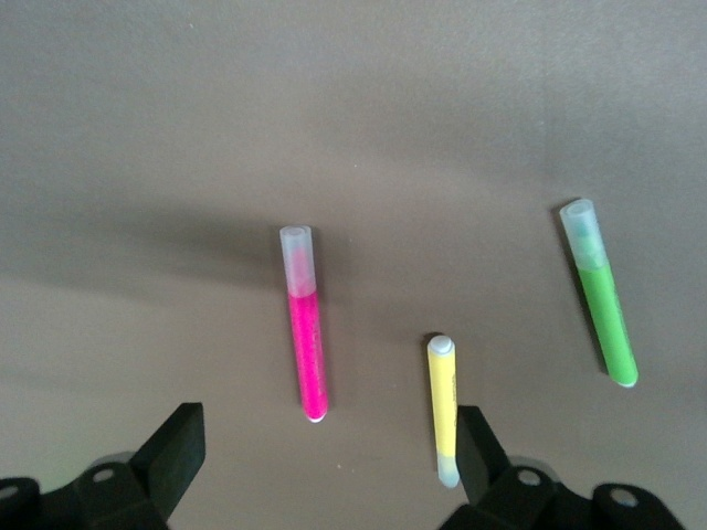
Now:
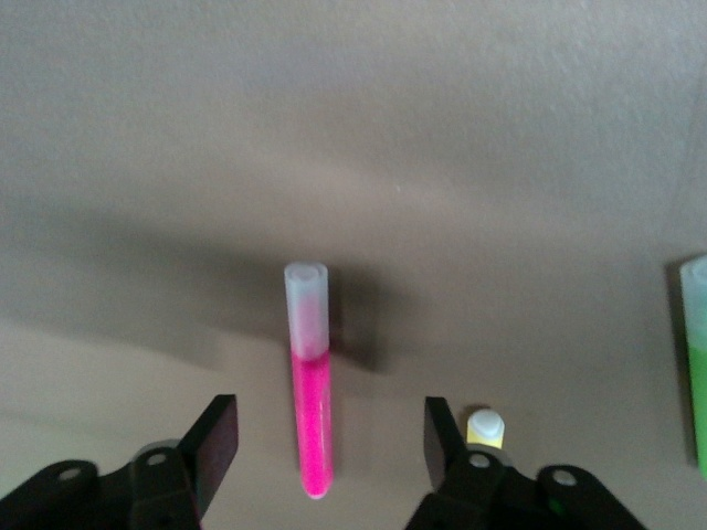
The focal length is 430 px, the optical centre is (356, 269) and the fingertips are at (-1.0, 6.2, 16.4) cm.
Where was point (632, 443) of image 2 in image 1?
[556, 357]
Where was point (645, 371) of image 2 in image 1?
[552, 294]
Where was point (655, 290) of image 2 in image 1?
[547, 228]
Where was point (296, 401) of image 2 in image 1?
[294, 334]
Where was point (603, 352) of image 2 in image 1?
[520, 281]
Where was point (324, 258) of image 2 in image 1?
[307, 221]
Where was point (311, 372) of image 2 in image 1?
[304, 310]
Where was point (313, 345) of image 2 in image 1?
[304, 287]
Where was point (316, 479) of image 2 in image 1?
[314, 404]
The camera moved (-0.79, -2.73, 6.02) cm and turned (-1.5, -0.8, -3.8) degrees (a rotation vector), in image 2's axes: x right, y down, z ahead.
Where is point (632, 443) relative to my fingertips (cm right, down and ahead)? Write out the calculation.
In image 1: (556, 357)
Lens distortion: small
Corrected for the turn = (556, 357) rotated by (1.5, 0.8, 3.8) degrees = (556, 359)
Shift in y = 359 - 443 = -84 px
Pixels from centre = 359 - 269 = 90 px
Depth = (focal length * move down - pixels from centre * move ahead) / shift = (430 * (-2.73) - 90 * 6.02) / (-84) = (-1173.9 - 541.8) / (-84) = -1715.7 / (-84) = 20.4 cm
Right of the camera: about 13.3 cm
Down from the camera: about 8.4 cm
From the fingertips = (right, down, depth) - fingertips = (13.3, 8.4, 20.4) - (-1.0, 6.2, 16.4) = (14.3, 2.2, 4.0) cm
Is that point where the fingertips would close? no
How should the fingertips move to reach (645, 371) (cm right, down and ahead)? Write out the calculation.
In image 1: (552, 294)
Lens distortion: small
Corrected for the turn = (552, 294) rotated by (1.5, 0.8, 3.8) degrees = (557, 296)
Shift in x = 557 - 645 = -88 px
Pixels from centre = 557 - 356 = 201 px
Depth = (focal length * move right - pixels from centre * move ahead) / shift = (430 * (-0.79) - 201 * 6.02) / (-88) = (-339.7 - 1210.02) / (-88) = -1549.72 / (-88) = 17.6 cm
Right of the camera: about 12.0 cm
Down from the camera: about 4.2 cm
From the fingertips = (right, down, depth) - fingertips = (12.0, 4.2, 17.6) - (-1.0, 6.2, 16.4) = (13.0, -2.0, 1.2) cm
Is that point where the fingertips would close? no
